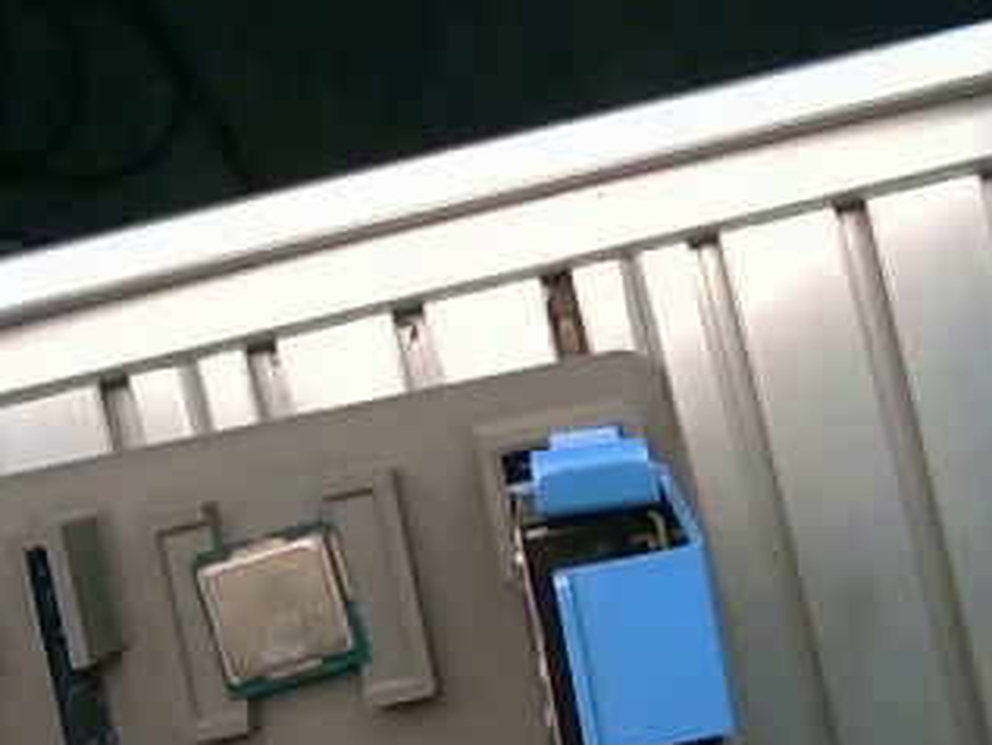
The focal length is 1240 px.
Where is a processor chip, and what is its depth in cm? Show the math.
Position in the image: (276, 602)
Opposite edges: (261, 541), (300, 679)
Span in pixels = √((300 − 261)² + (679 − 541)²) = 143 px
True span ≈ 3.6 cm
Depth = focal length × true span ÷ span in pixels = 1240 × 3.6 ÷ 143 = 31.2 cm
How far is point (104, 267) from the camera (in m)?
0.324
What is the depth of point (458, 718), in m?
0.318
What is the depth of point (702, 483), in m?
0.327
